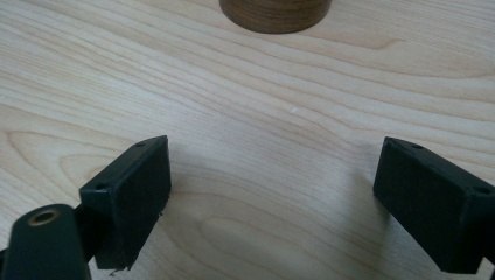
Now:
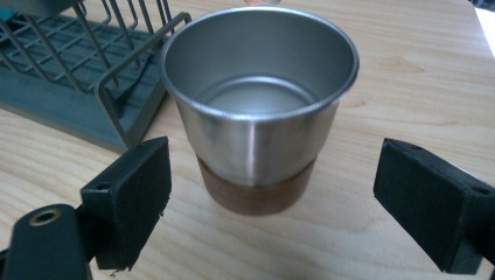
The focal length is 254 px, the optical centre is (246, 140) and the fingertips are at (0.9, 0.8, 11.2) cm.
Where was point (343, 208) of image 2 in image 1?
[364, 30]
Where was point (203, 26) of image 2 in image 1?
out of view
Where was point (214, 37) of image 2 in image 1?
out of view
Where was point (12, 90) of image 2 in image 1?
out of view
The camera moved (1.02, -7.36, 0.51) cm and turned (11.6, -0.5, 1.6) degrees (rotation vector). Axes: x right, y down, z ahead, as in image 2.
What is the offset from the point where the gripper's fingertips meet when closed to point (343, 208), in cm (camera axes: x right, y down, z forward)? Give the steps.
Same point in image 1: (364, 30)
Lens distortion: small
With the camera's turn undone = (364, 30) rotated by (-11.6, 0.5, -1.6) degrees = (357, 84)
Disparity in y = 84 - 208 = -124 px
Pixels from centre = 84 - 140 = -56 px
Depth = (focal length * move down - pixels from centre * move ahead) / disparity = (254 * (-7.36) - (-56) * 0.51) / (-124) = (-1869.44 - (-28.56)) / (-124) = -1840.88 / (-124) = 14.8 cm
Right of the camera = (x - centre x) * depth / focal length = (343 - 246) * 14.8 / 254 = 5.7 cm
Down from the camera = (y - centre y) * depth / focal length = (208 - 140) * 14.8 / 254 = 4.0 cm
Offset = (right, down, depth) - fingertips = (5.7, 4.0, 14.8) - (0.9, 0.8, 11.2) = (4.8, 3.2, 3.6) cm
If I closed now, would that point be between the fingertips? no
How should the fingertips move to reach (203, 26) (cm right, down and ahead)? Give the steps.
Same point in image 1: out of view, so can't triangulate
Depth by eye ≈ 11.7 cm
Right of the camera = (x - centre x) * depth / focal length = (203 - 246) * 11.7 / 254 = -2.0 cm
Down from the camera = (y - centre y) * depth / focal length = (26 - 140) * 11.7 / 254 = -5.3 cm
Offset = (right, down, depth) - fingertips = (-2.0, -5.3, 11.7) - (0.9, 0.8, 11.2) = (-2.9, -6.1, 0.5) cm
If I closed now, would that point be between the fingertips? no
